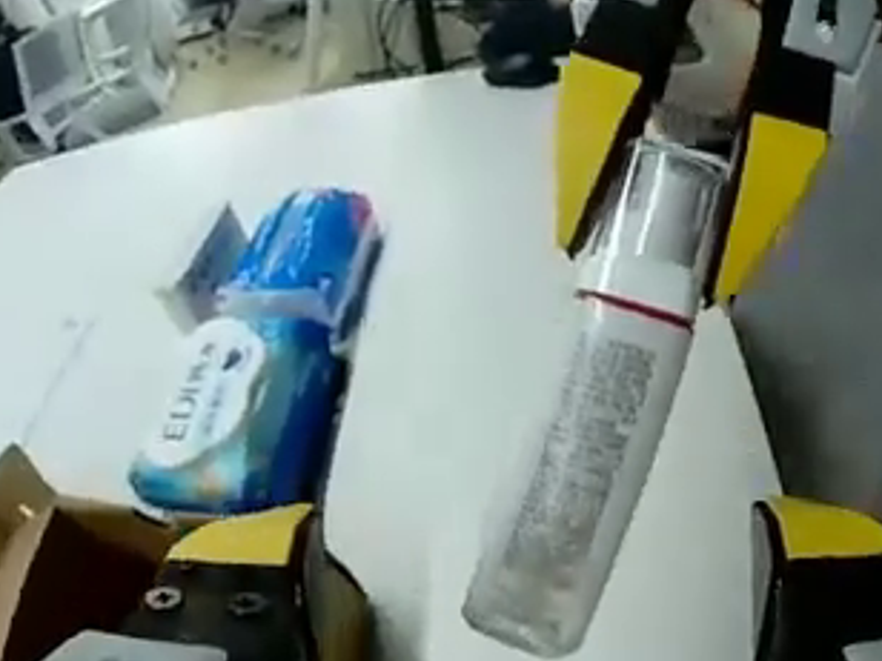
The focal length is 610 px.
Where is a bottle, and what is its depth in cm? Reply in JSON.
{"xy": [562, 516], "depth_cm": 11.7}
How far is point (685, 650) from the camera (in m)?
0.23
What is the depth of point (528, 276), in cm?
46.4
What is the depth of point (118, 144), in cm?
84.9
